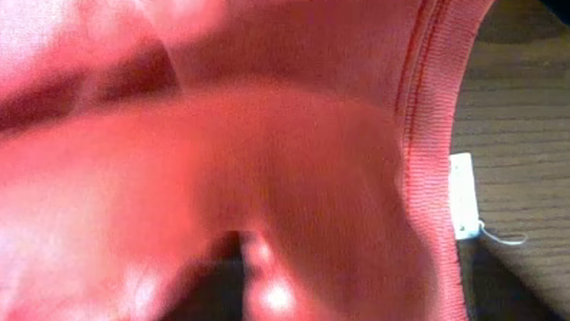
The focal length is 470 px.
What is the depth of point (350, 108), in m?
0.17
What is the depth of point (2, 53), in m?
0.16
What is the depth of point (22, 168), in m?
0.16
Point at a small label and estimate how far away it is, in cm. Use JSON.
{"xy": [463, 198], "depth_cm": 17.4}
